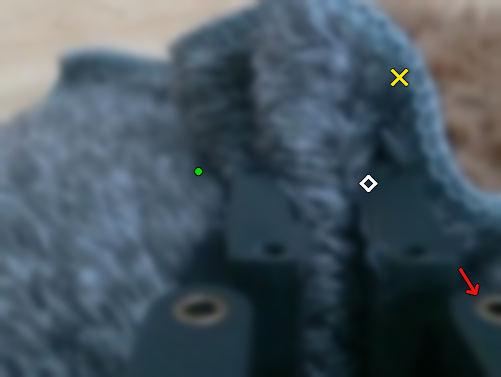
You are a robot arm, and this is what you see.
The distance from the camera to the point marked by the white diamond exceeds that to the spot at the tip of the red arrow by 2.5 cm.
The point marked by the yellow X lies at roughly 11.5 cm from the camera.
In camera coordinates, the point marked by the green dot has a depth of 13.0 cm.
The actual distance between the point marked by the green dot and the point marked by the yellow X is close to 4.2 cm.
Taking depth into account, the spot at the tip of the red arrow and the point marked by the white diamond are 2.9 cm apart.
